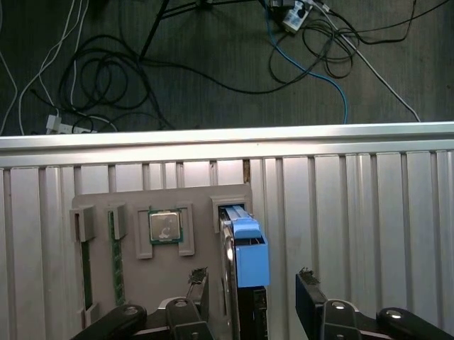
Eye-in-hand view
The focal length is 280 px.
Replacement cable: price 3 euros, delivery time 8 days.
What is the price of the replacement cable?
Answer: The replacement cable costs 3 euros.
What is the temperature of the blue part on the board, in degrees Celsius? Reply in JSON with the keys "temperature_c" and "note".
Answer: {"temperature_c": null, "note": "can't tell from the photo"}
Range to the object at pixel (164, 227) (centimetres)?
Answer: 30.8 cm
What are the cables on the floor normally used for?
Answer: Carrying power or data
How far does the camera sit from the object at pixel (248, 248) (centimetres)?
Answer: 17.5 cm
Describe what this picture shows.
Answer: A grey board holding a square silver chip, green strips and a blue part sits on a ridged metallic surface between black grippers, with tangled cables on the dark floor beyond.
